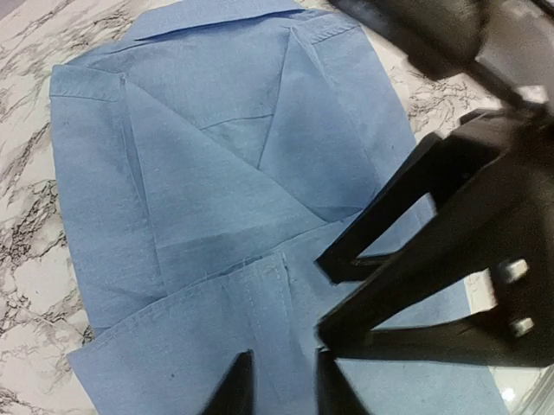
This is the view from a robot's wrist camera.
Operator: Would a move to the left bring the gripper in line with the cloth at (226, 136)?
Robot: Yep.
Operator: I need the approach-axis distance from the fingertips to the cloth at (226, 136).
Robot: 125 mm in the pointing direction.
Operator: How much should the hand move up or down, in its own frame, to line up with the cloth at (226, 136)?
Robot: It's 56 mm up in the gripper's frame.
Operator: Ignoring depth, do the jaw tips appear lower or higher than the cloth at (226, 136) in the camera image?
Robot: The jaw tips are lower in the camera image.
